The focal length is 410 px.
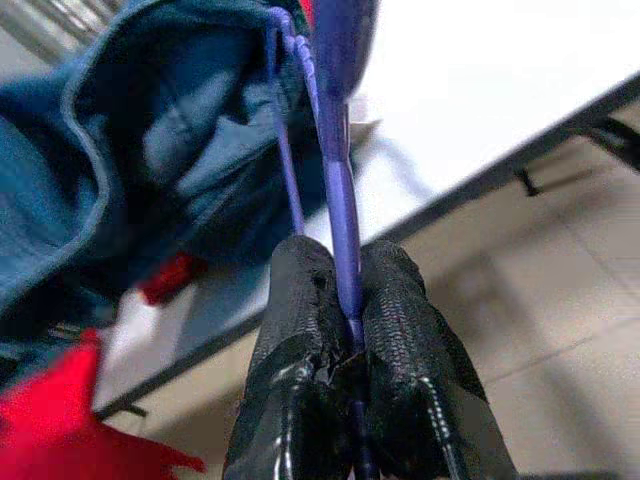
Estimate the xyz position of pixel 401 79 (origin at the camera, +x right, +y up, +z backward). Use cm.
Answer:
(7.3, 13.8, -35.7)

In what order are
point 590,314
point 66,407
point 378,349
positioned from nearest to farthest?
1. point 378,349
2. point 66,407
3. point 590,314

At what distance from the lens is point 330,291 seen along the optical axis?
0.07 m

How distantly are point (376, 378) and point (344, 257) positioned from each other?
23 millimetres

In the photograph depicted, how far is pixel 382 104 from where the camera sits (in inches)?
13.68

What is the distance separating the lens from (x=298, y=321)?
0.208 feet

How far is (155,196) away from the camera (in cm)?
23.4

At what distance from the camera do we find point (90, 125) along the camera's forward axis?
0.19 m

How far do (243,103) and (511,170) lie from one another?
156mm

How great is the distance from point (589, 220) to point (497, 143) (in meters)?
0.80

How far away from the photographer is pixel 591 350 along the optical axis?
75.1 cm

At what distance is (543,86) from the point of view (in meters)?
0.24

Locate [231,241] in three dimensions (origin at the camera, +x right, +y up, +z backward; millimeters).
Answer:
(-62, -4, -285)

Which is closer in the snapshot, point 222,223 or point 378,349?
point 378,349

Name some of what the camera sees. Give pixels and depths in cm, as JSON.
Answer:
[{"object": "purple bar", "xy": [340, 200], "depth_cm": 7.5}]

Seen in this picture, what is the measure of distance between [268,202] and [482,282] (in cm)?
79.3

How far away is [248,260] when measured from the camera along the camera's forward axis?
31.6 cm
